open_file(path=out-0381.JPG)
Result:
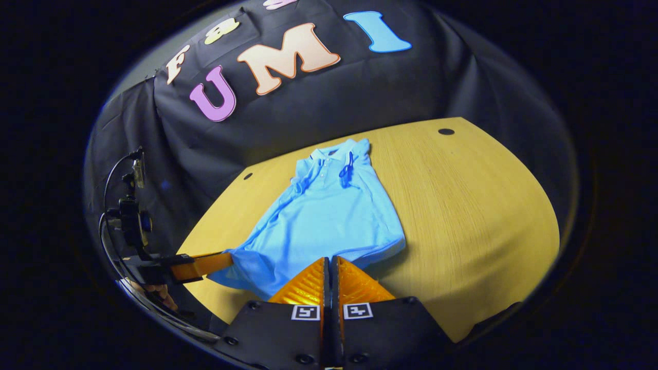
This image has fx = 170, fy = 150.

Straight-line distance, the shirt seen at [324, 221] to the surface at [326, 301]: 23.0 centimetres.
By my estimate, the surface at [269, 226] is 33.4 centimetres from the camera.
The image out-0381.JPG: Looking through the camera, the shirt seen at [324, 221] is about 30.5 centimetres away.
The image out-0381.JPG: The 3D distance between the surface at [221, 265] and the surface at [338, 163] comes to 39.5 centimetres.
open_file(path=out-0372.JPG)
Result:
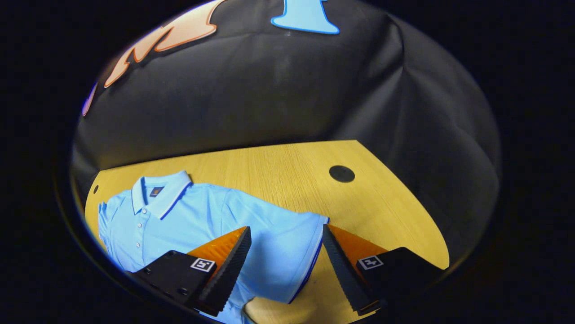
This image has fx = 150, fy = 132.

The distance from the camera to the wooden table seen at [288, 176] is 25.6 centimetres.
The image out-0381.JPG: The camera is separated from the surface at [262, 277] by 20.3 centimetres.
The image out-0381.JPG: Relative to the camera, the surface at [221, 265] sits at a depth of 16.8 centimetres.
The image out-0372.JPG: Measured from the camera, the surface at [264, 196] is 21.4 centimetres away.
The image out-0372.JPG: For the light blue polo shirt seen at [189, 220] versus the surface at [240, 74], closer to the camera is the light blue polo shirt seen at [189, 220].
